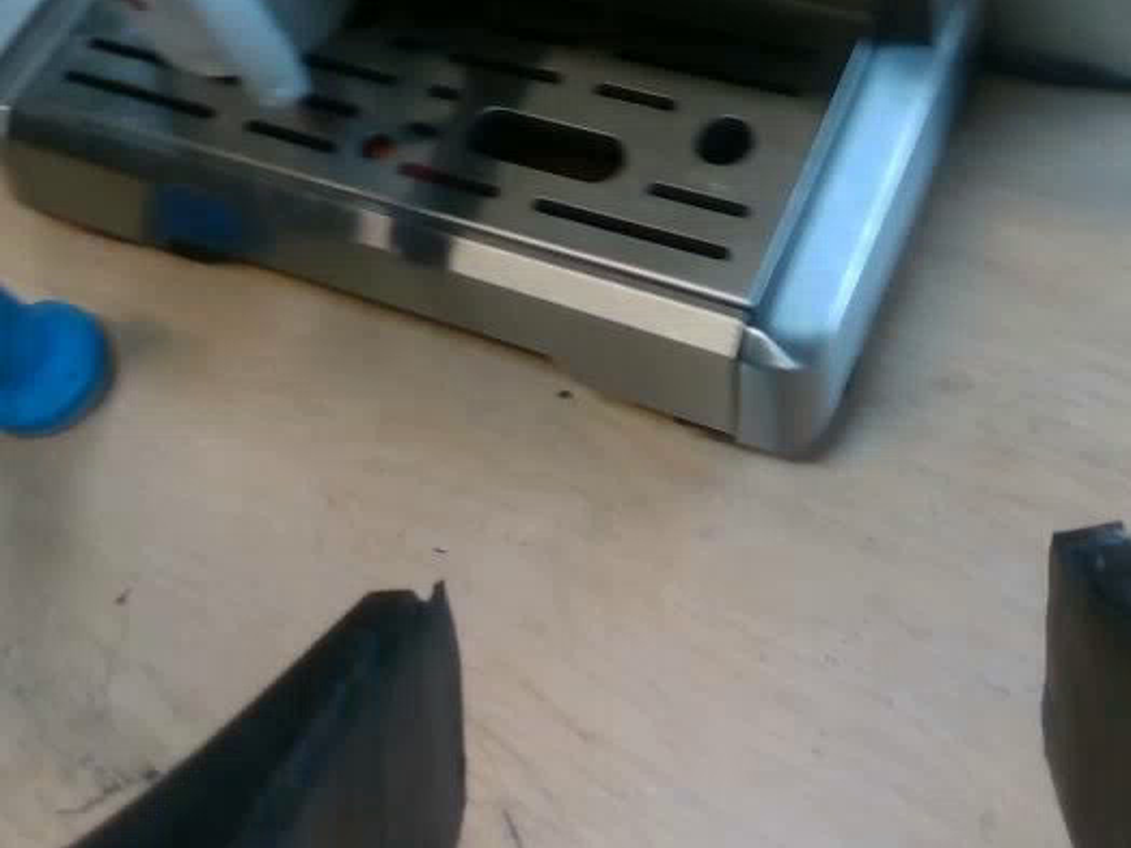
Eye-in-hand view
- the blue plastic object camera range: 46 cm
